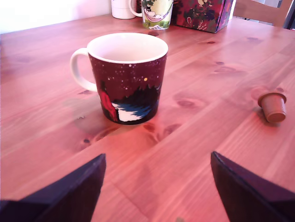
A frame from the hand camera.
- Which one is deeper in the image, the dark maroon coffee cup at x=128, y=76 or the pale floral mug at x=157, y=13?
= pale floral mug
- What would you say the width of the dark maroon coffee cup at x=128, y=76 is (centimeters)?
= 10.5
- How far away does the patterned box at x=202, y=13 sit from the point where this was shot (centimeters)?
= 49.8
